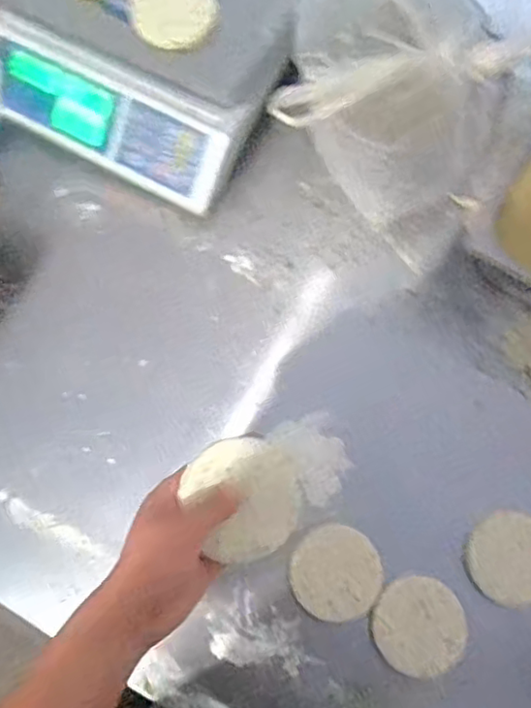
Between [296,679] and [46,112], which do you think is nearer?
[296,679]

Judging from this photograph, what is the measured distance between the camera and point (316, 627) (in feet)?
2.161

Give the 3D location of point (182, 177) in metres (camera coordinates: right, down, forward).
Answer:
(-0.099, -0.209, 0.745)

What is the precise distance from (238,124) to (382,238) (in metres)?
0.220

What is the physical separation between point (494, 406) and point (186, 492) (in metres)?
0.412

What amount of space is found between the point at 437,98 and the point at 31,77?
46.9cm

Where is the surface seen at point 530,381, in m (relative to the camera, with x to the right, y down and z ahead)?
(0.310, 0.033, 0.740)

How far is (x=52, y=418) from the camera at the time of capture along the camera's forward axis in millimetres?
714

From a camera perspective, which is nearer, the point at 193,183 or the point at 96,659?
the point at 96,659

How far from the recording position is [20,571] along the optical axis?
674mm

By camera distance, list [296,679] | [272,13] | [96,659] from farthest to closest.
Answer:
[272,13] > [296,679] > [96,659]

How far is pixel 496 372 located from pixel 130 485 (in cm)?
44.4

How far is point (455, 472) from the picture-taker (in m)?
0.706

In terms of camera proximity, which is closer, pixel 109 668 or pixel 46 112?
pixel 109 668

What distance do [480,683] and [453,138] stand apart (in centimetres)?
57.6

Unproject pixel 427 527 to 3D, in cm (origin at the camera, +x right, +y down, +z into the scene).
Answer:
(17.9, 19.1, 69.4)

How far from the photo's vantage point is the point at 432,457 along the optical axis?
0.714m

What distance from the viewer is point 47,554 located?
68.1 centimetres

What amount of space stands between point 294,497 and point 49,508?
32.7 cm

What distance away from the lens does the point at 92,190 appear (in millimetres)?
790

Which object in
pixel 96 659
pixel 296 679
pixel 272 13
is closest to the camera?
pixel 96 659

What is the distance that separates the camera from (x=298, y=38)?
2.263 feet

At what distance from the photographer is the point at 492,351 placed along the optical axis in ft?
2.466
